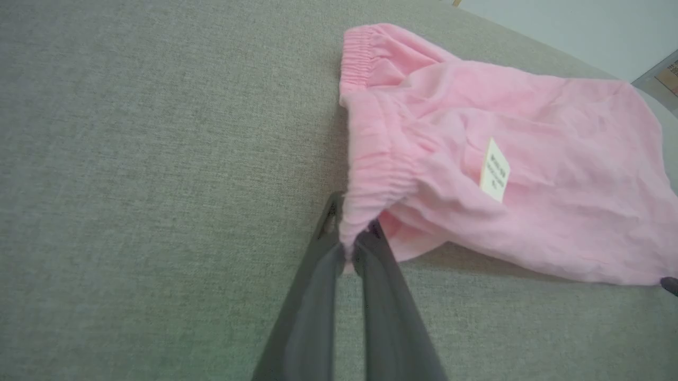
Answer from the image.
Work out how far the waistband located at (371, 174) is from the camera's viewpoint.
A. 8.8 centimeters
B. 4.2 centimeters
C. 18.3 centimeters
A.

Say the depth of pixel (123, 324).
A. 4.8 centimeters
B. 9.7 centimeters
B.

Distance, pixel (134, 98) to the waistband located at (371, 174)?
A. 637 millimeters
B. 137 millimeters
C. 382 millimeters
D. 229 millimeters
B.

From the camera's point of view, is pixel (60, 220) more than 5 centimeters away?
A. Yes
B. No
A.

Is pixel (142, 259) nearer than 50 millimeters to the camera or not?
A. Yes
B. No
B.

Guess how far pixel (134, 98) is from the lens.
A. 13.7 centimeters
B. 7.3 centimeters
A.

